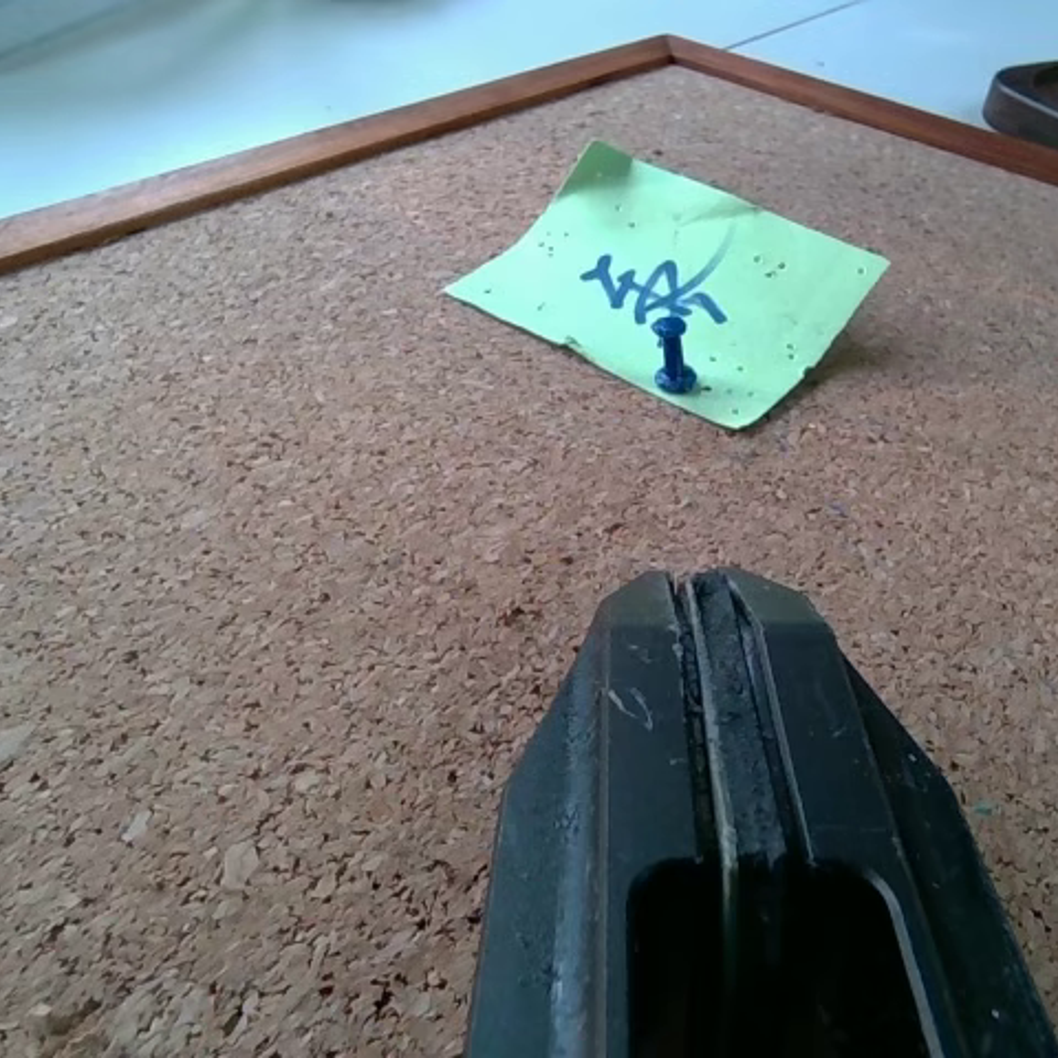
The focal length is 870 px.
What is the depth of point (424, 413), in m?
0.148
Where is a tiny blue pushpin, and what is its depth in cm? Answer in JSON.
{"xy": [673, 380], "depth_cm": 15.6}
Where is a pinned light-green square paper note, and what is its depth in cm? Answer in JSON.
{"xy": [635, 243], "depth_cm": 18.2}
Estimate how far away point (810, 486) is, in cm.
13.9
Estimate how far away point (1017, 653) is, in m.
0.117
